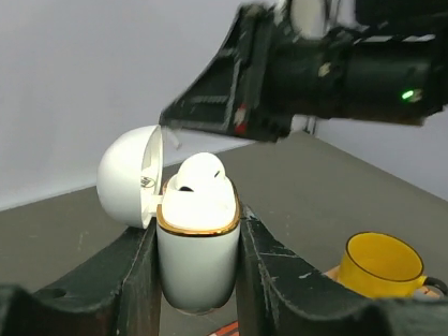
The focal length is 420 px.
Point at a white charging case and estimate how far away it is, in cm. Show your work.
Location: (197, 262)
Opposite edges: (125, 134), (233, 287)
Size in the image = sqrt((233 - 125)**2 + (287 - 134)**2) = 187 px
True size ~ 5.3 cm
Distance from the camera = focal length * true size / size in the image = 420 * 5.3 / 187 = 11.9 cm
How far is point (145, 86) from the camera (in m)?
0.785
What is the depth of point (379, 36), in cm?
26.2
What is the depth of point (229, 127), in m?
0.315
